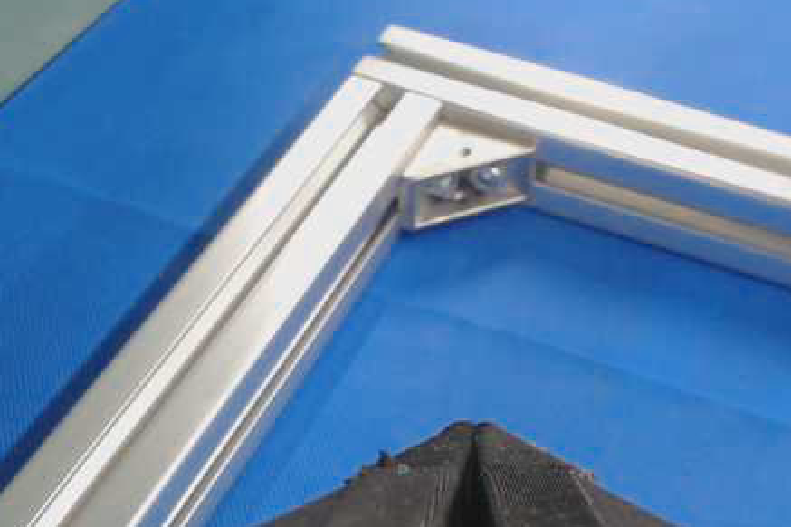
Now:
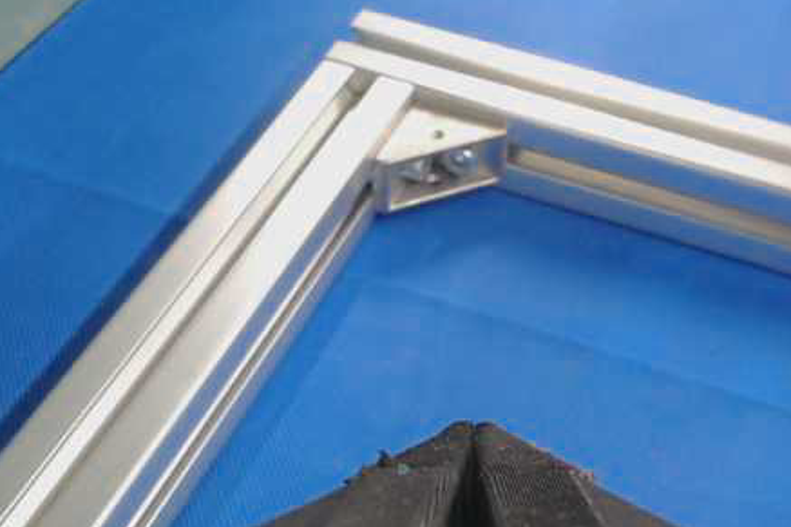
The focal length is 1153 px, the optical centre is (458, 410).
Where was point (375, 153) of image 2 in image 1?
[402, 169]
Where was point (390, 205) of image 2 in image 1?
[416, 222]
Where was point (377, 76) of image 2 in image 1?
[404, 92]
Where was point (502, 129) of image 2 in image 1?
[531, 147]
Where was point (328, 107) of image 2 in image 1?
[355, 123]
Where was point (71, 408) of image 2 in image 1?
[96, 421]
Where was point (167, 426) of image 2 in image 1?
[193, 440]
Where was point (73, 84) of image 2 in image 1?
[100, 98]
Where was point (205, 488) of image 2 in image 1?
[229, 503]
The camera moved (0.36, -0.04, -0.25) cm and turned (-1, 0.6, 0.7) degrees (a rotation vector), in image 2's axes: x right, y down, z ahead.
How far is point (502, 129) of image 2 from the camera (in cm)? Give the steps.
Same point in image 1: (531, 147)
Lens distortion: small
Corrected for the turn = (531, 147) rotated by (1, -0.6, -0.7) degrees = (516, 125)
Shift in x = 516 - 502 = 14 px
Pixels from centre = 516 - 458 = 58 px
Depth = (focal length × move right - pixels from centre × move ahead) / shift = (1153 × 0.36 - 58 × (-0.25)) / 14 = (415.08 - (-14.5)) / 14 = 429.58 / 14 = 30.7 cm
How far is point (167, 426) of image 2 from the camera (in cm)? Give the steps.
Same point in image 1: (193, 440)
Lens distortion: small
Corrected for the turn = (193, 440) rotated by (1, -0.6, -0.7) degrees = (181, 423)
Shift in x = 181 - 167 = 14 px
Pixels from centre = 181 - 458 = -277 px
Depth = (focal length × move right - pixels from centre × move ahead) / shift = (1153 × 0.36 - (-277) × (-0.25)) / 14 = (415.08 - 69.25) / 14 = 345.83 / 14 = 24.7 cm
